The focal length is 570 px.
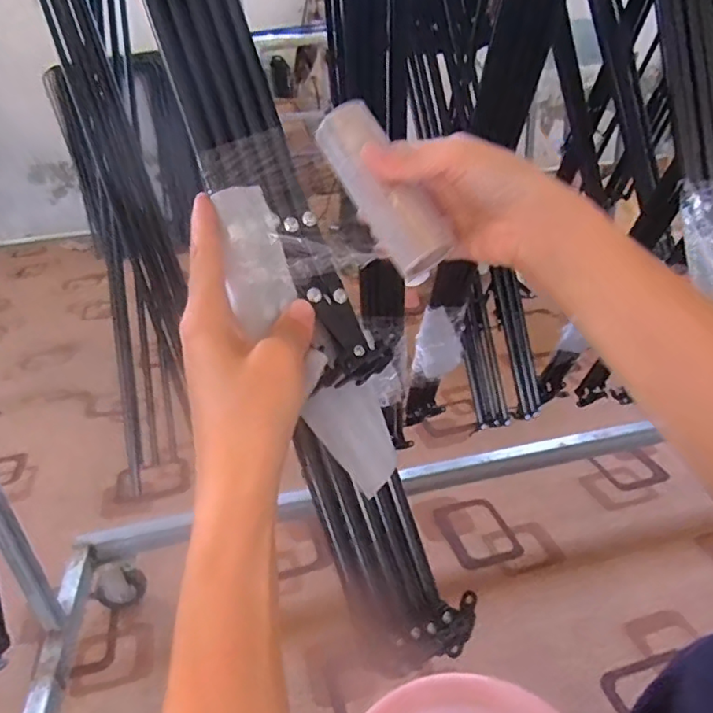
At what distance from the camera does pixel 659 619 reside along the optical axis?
3.343ft

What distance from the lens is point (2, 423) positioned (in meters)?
1.625

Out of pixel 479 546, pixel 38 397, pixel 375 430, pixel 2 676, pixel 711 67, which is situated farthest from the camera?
pixel 38 397

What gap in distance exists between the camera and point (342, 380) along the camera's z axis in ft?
0.929

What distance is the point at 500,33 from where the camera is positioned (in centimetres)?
41.8

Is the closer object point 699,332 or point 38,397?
point 699,332

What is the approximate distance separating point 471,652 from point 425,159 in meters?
0.878

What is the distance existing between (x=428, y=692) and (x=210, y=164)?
2.641 feet

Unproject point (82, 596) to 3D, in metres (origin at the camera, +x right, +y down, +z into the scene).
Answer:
(-0.463, 0.404, 0.957)

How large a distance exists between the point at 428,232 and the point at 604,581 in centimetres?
99.6

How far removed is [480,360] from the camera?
84.5cm

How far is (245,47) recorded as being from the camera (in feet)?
1.005

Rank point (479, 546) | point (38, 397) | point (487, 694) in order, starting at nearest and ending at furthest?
point (487, 694), point (479, 546), point (38, 397)

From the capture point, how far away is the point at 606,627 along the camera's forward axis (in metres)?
1.005

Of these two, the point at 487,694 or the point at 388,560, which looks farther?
the point at 487,694

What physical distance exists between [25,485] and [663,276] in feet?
5.106

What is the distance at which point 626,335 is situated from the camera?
0.960ft

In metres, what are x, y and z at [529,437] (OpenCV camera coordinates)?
(0.465, 0.217, 1.527)

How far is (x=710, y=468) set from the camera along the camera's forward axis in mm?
280

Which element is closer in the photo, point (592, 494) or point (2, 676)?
point (2, 676)

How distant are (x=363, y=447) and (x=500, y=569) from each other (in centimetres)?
93.9

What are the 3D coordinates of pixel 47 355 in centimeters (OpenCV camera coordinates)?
(-119.3, -0.5, 219.2)

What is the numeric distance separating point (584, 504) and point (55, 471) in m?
1.318
